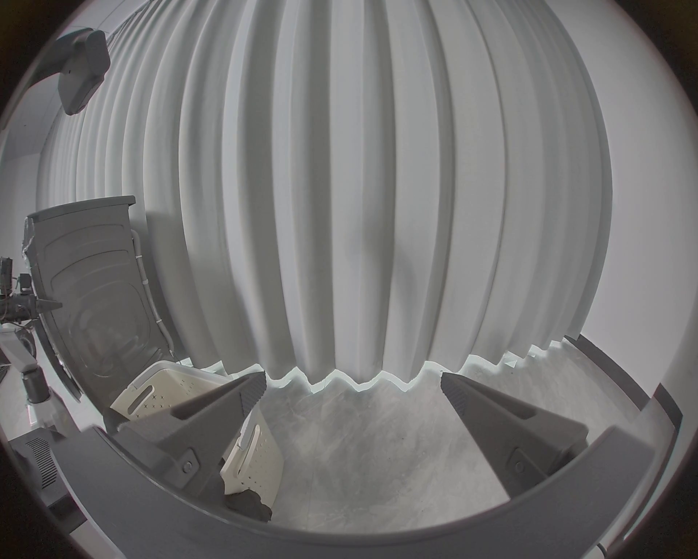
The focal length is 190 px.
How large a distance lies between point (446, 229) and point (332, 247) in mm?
378

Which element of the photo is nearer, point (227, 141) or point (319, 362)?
point (227, 141)

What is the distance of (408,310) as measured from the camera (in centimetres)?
64.1

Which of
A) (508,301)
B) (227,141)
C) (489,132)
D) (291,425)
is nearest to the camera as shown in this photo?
(489,132)

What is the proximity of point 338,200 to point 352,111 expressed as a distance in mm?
275

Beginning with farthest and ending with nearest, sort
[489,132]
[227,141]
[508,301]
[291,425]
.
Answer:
1. [508,301]
2. [291,425]
3. [227,141]
4. [489,132]

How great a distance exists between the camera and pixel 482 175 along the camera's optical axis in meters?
0.49

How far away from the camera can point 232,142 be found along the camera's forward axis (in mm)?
446

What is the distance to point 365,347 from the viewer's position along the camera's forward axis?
67.3 cm

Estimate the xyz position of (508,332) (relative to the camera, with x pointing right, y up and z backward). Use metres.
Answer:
(0.706, -0.237, -0.668)

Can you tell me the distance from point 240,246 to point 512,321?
1.09 meters

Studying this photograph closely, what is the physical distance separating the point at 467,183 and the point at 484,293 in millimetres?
391

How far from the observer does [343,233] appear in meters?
0.58

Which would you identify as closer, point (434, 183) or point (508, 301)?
point (434, 183)

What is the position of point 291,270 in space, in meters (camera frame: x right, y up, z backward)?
(-0.183, 0.027, -0.585)

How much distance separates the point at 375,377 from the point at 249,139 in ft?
3.30

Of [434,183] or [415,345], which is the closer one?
[434,183]

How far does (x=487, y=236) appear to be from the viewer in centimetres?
54.0

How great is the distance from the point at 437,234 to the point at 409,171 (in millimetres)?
210

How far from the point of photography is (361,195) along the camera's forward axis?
19.65 inches

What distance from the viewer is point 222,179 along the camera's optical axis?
552mm

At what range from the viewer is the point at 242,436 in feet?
0.80

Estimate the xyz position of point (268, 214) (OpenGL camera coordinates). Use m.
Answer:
(-0.263, 0.211, -0.570)
